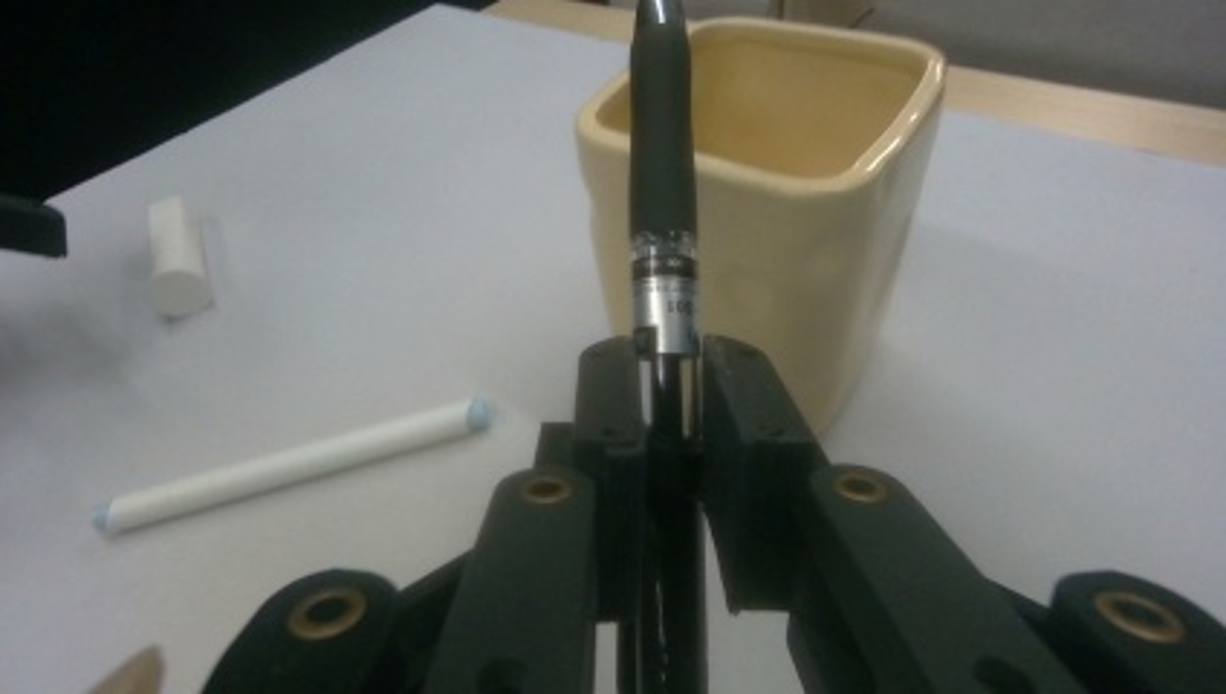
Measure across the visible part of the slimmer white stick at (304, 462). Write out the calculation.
True span ~ 14.8 cm
Opposite edges: (93, 521), (486, 412)
Apparent span = sqrt((486 - 93)**2 + (521 - 412)**2) = 408 px
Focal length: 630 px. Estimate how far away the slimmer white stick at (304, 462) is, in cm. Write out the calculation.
Depth = focal length * true span / apparent span = 630 * 14.8 / 408 = 22.9 cm
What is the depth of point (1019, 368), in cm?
23.3
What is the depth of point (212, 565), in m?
0.22
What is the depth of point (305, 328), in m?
0.30
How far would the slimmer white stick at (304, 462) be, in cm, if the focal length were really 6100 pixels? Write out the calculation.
Depth = focal length * true span / apparent span = 6100 * 14.8 / 408 = 221.3 cm
